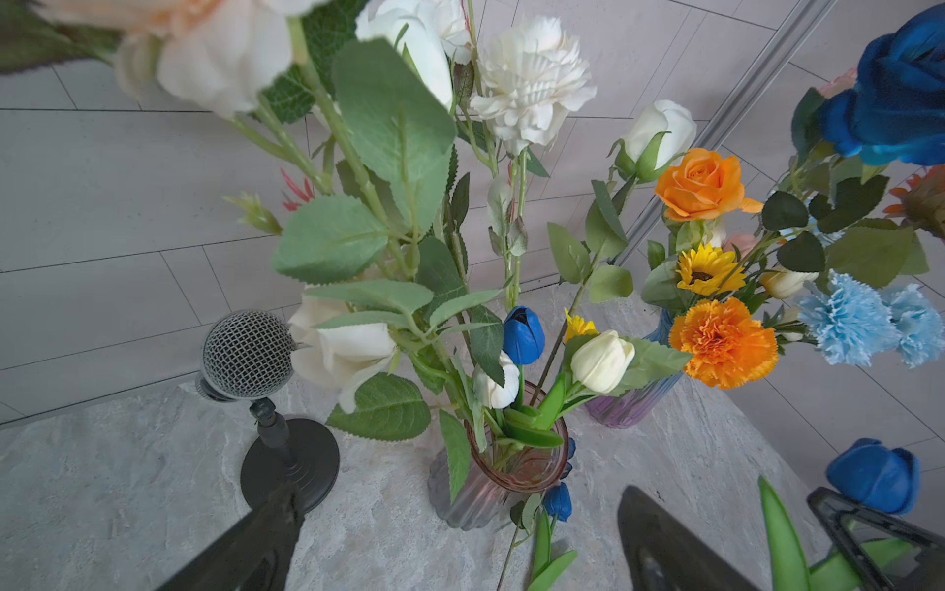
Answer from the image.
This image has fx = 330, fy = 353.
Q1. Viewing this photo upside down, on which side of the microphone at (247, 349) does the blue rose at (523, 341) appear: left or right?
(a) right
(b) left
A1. (b) left

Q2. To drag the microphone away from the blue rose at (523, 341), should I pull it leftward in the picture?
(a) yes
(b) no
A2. (a) yes

